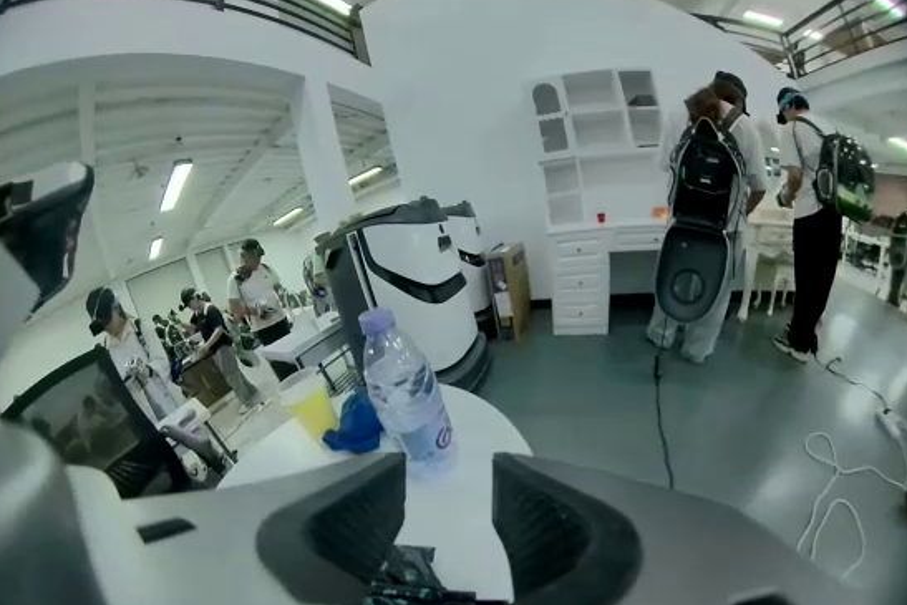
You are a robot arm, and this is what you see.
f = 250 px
**Tell me how wide the bottle is. Roughly is fine.**
Looks like 6 centimeters.

**Need depth of the bottle from the camera. Roughly is fine.**
21 centimeters from the camera.

